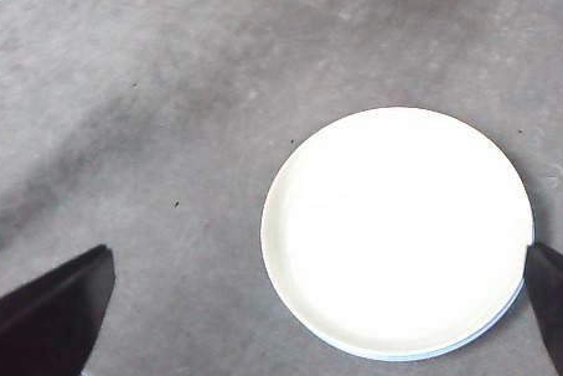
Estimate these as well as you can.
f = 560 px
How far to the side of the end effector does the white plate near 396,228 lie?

Right: 6.1 cm

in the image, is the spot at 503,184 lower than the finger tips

No

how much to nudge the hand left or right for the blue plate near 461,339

Right: 9.4 cm

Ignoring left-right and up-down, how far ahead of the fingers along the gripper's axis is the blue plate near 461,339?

18.9 cm

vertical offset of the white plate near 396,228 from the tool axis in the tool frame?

Down: 16.4 cm

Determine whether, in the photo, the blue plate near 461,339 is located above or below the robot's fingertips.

Below

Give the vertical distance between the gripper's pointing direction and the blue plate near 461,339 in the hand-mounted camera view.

Down: 19.1 cm

